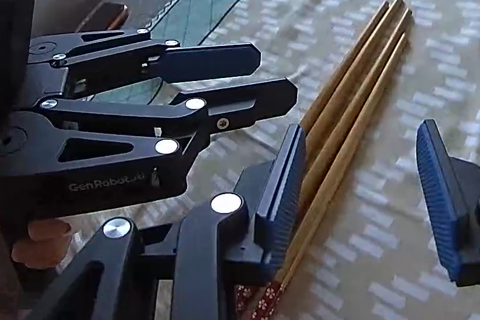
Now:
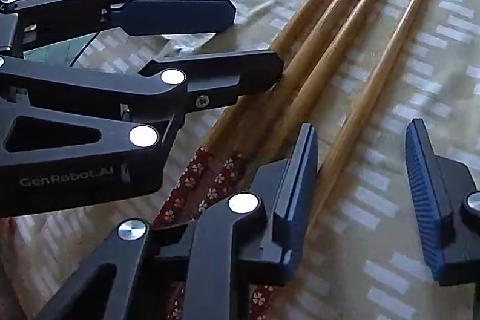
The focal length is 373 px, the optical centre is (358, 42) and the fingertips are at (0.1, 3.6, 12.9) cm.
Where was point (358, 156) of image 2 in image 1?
[367, 200]
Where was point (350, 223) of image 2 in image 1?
[360, 253]
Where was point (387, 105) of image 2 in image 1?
[391, 158]
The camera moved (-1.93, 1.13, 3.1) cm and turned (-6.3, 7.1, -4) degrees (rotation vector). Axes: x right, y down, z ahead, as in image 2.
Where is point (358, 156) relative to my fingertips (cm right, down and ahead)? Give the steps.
In image 1: (367, 200)
Lens distortion: significant, but it mostly cancels in the depth
Corrected for the turn = (367, 200) rotated by (6.3, -7.1, 4) degrees = (312, 153)
Disparity in x = 312 - 358 = -46 px
Pixels from centre = 312 - 358 = -46 px
Depth = (focal length * move right - pixels from centre * move ahead) / disparity = (373 * (-1.93) - (-46) * 3.1) / (-46) = (-719.89 - (-142.6)) / (-46) = -577.29 / (-46) = 12.5 cm
Right of the camera: about 0.0 cm
Down from the camera: about 4.0 cm
Offset = (right, down, depth) - fingertips = (0.0, 4.0, 12.5) - (0.1, 3.6, 12.9) = (-0.1, 0.4, -0.4) cm
Between the fingers? yes
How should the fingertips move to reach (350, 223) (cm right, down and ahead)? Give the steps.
In image 1: (360, 253)
Lens distortion: significant, but it mostly cancels in the depth
Corrected for the turn = (360, 253) rotated by (6.3, -7.1, 4) degrees = (302, 202)
Disparity in x = 302 - 350 = -48 px
Pixels from centre = 302 - 358 = -56 px
Depth = (focal length * move right - pixels from centre * move ahead) / disparity = (373 * (-1.93) - (-56) * 3.1) / (-48) = (-719.89 - (-173.6)) / (-48) = -546.29 / (-48) = 11.4 cm
Right of the camera: about -0.3 cm
Down from the camera: about 6.0 cm
Offset = (right, down, depth) - fingertips = (-0.3, 6.0, 11.4) - (0.1, 3.6, 12.9) = (-0.4, 2.4, -1.5) cm
Between the fingers? no
